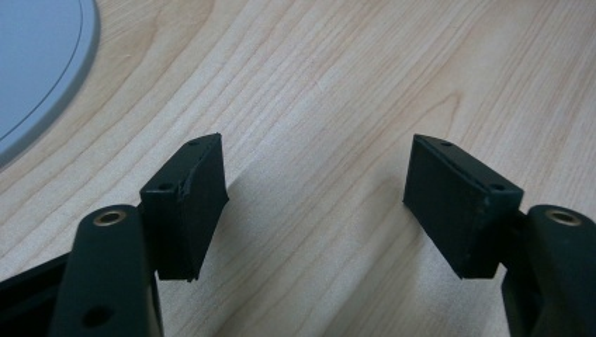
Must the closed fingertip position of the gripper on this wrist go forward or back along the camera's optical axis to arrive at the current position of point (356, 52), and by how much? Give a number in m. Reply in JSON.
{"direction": "forward", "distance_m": 0.026}

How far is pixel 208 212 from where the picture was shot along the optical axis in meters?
0.081

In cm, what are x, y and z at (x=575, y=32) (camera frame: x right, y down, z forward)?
(12.9, -6.3, 14.1)

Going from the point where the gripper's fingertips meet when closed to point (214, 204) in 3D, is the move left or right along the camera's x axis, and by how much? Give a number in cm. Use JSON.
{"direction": "left", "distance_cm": 2.8}

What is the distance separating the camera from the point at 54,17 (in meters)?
0.134

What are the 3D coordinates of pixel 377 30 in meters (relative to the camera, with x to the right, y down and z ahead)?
(0.036, -0.064, 0.140)

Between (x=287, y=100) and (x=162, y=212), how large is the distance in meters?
0.072

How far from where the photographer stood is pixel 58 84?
0.120m

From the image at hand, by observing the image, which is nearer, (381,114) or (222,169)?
(222,169)

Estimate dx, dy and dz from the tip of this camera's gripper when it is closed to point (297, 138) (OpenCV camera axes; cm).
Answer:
(-0.5, -0.7, 0.8)

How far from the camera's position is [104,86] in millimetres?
124

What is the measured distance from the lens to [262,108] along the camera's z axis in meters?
0.121

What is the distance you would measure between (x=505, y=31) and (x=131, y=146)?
170 millimetres

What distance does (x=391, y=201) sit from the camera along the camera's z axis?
0.105 metres

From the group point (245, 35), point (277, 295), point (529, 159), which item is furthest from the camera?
point (245, 35)

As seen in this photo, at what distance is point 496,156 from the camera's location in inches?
4.45

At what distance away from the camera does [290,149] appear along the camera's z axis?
11.3 centimetres

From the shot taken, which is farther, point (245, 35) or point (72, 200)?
point (245, 35)

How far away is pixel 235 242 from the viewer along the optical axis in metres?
0.099

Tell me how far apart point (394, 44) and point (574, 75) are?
0.255 feet

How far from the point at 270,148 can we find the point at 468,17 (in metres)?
0.116

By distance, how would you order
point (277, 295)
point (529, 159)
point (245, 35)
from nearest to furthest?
point (277, 295) < point (529, 159) < point (245, 35)

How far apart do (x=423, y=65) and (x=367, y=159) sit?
54 millimetres

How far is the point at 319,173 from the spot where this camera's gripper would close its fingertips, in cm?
0.7

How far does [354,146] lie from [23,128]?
0.401ft

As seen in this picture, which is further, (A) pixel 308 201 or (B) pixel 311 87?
(B) pixel 311 87

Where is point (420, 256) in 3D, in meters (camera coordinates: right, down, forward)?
(0.039, 0.028, 0.097)
